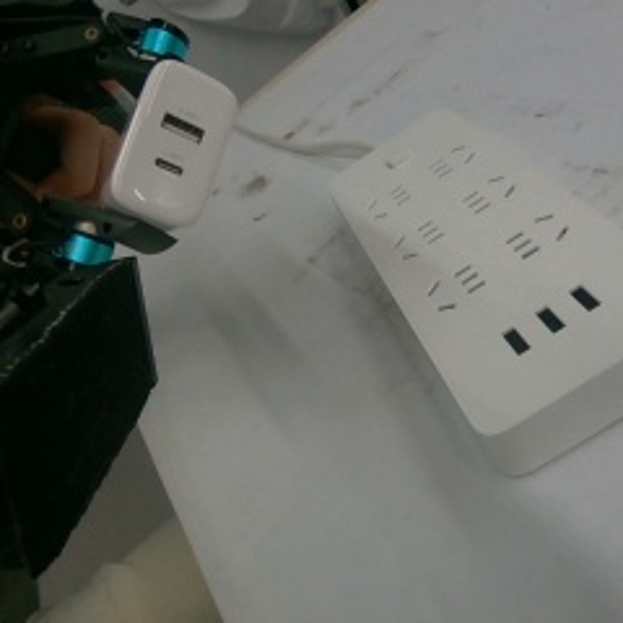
[request] Were the charger swapped with the strip, would the charger move toward the right side of the frame?
[reply] Yes.
[request] In a NumPy image array indexed as img[row, col] with row 0 at the top, is the row index of the charger smaller than that of the strip?
[reply] Yes.
[request] For the charger to come late in a sideways sweep across the picture, which side should the sweep start on, right or left?
[reply] Right.
